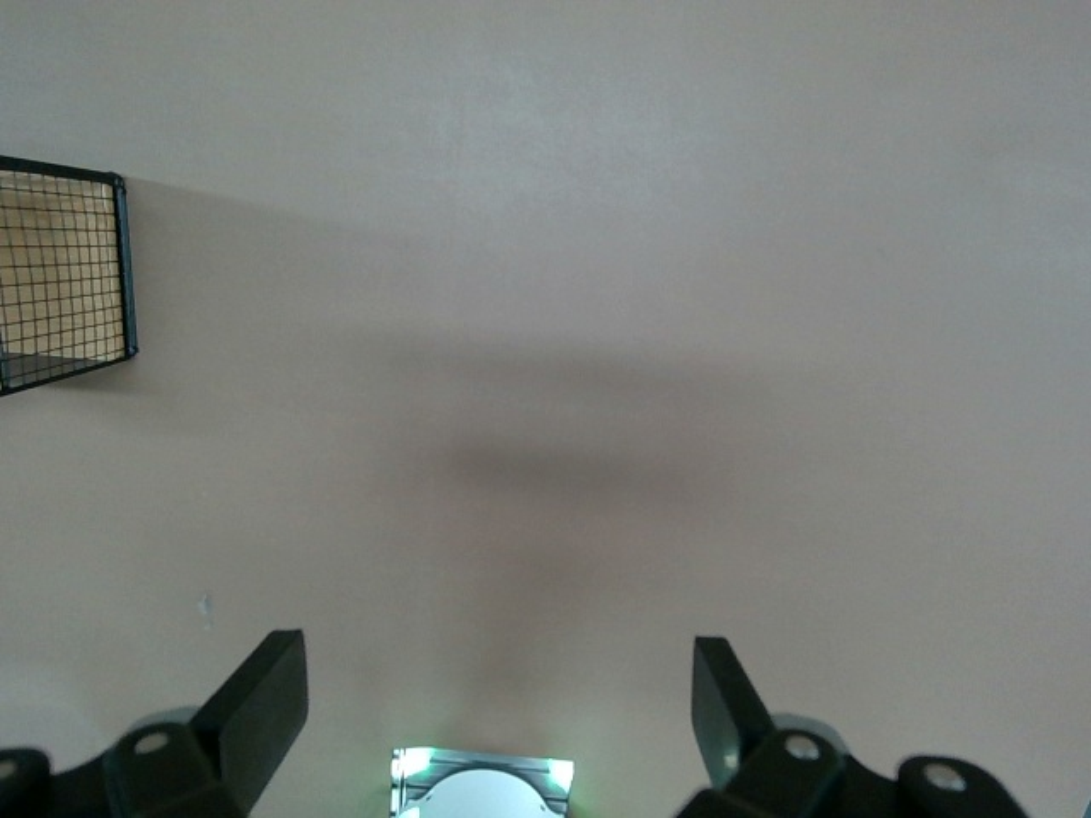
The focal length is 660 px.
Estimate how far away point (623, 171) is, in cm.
55.1
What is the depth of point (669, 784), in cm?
72.3
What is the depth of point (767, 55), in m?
0.526
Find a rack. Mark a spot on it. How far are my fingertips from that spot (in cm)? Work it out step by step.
Where the fingertips would meet: pixel (506, 651), depth ≈ 16.4 cm
Rack: pixel (69, 273), depth ≈ 50.8 cm
Ahead = object depth - fingertip depth = 50.8 - 16.4 = 34.4 cm
Right of the fingertips ≈ -36.3 cm
Down from the fingertips ≈ -16.7 cm
Straight-line distance = √(ahead² + right² + down²) = √(34.4² + (-36.3)² + (-16.7)²) = 52.7 cm
